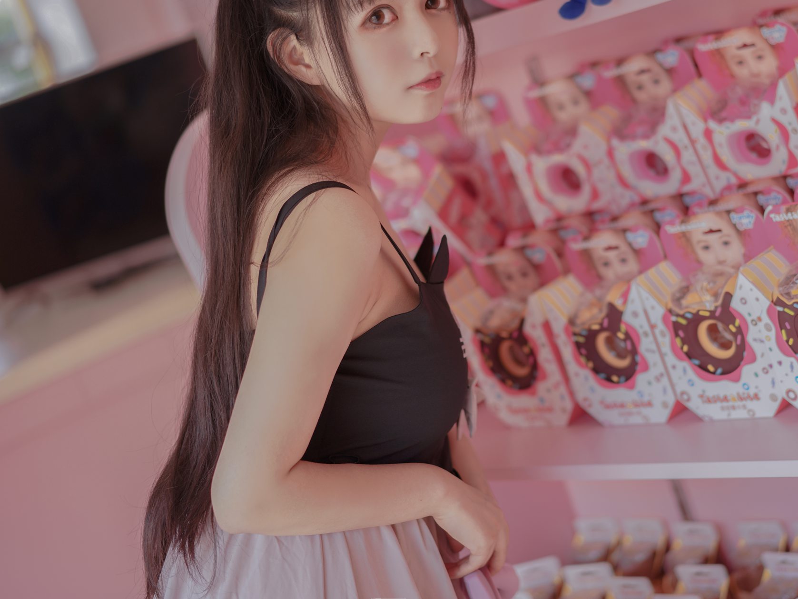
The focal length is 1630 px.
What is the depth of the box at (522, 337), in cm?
212.5
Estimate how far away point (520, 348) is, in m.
2.093
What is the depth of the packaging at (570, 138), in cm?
217.6
